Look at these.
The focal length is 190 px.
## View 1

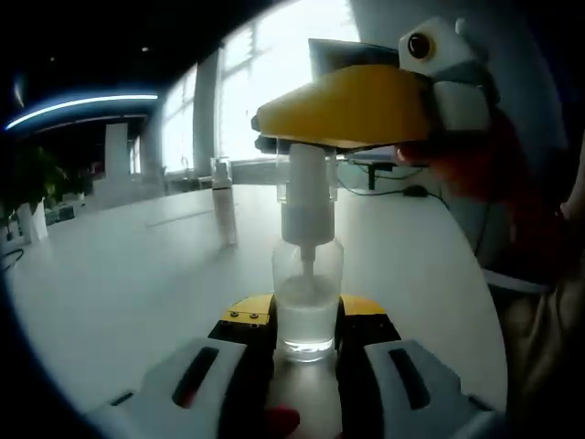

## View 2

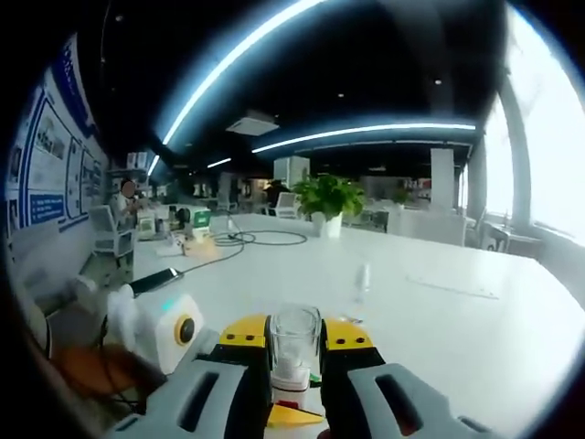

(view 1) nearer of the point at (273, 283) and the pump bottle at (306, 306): pump bottle at (306, 306)
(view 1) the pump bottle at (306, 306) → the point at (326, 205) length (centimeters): 5
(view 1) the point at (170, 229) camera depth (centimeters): 35
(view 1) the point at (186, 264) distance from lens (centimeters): 21
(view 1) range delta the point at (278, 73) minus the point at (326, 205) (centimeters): 144
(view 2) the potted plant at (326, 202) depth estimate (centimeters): 86
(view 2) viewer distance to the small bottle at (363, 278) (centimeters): 29
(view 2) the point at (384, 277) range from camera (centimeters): 49
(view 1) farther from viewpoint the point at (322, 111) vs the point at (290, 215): point at (290, 215)
